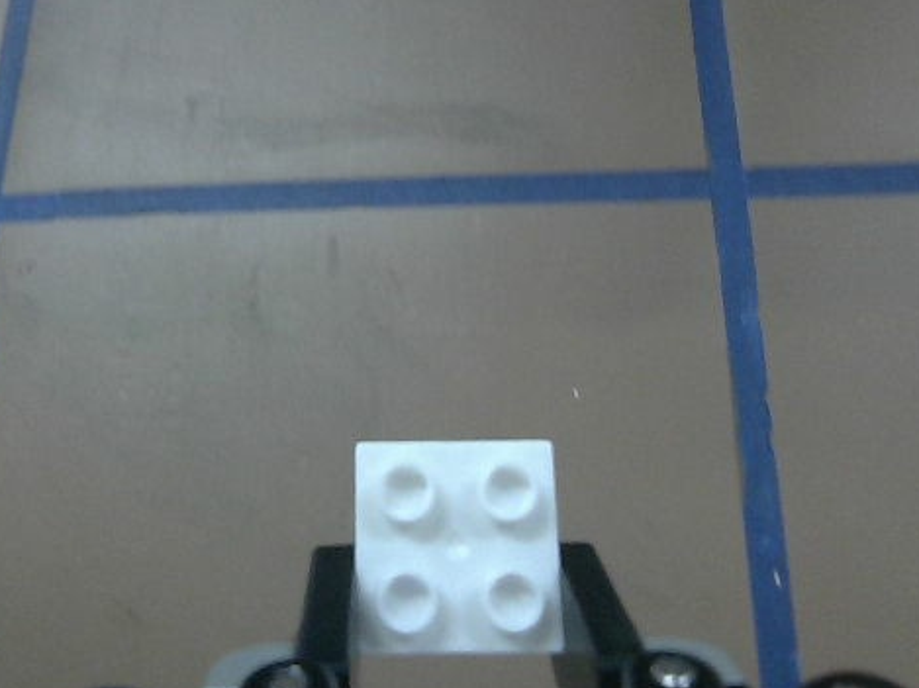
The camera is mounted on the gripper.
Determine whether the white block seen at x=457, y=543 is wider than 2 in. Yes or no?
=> no
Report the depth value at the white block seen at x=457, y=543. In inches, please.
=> 5.6 in
